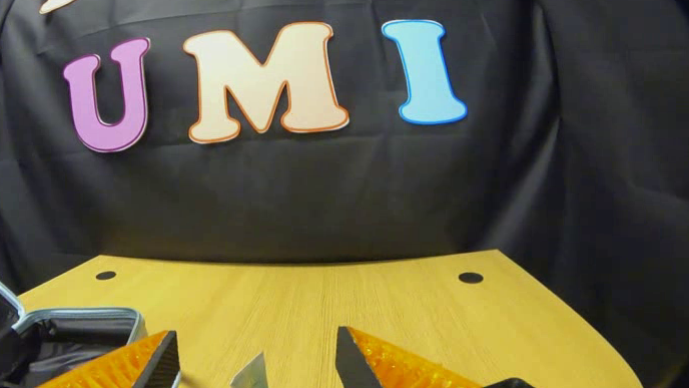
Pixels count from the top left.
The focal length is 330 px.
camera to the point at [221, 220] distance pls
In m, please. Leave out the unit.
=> 0.724
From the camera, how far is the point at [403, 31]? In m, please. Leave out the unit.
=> 0.710
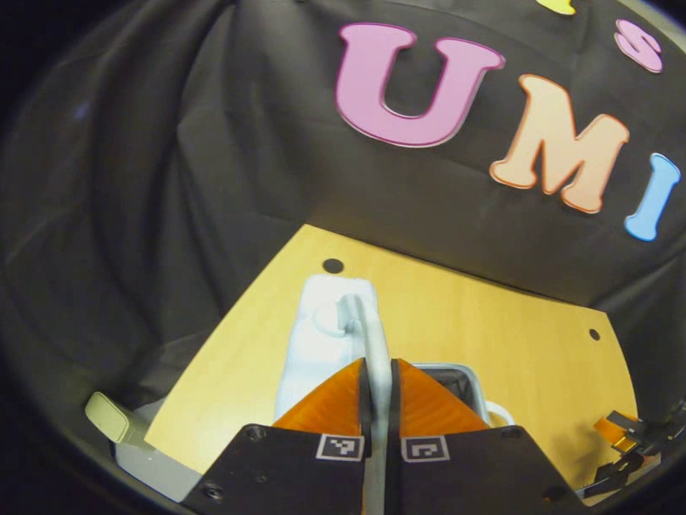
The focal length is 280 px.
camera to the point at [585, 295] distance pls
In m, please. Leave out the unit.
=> 0.600
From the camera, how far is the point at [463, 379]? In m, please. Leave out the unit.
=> 0.397
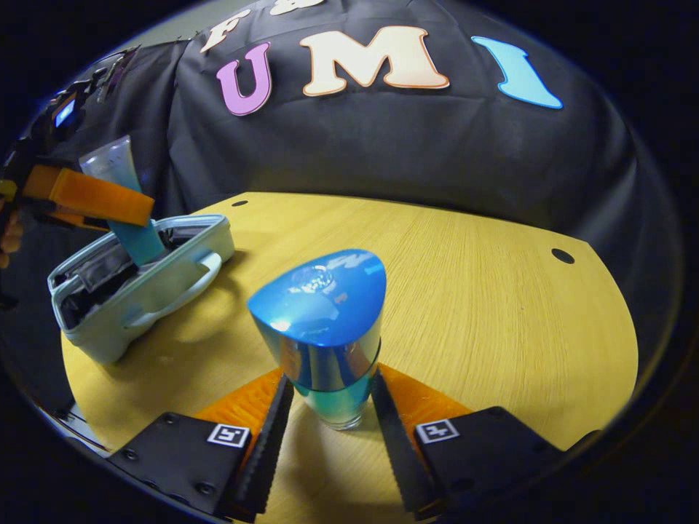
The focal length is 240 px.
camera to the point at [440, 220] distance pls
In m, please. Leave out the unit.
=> 0.474
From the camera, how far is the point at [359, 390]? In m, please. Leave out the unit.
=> 0.091
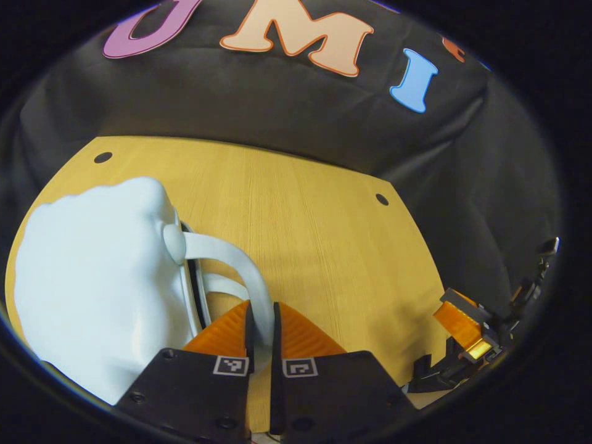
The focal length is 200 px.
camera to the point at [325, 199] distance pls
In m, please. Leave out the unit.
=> 0.500
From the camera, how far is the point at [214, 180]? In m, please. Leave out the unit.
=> 0.403
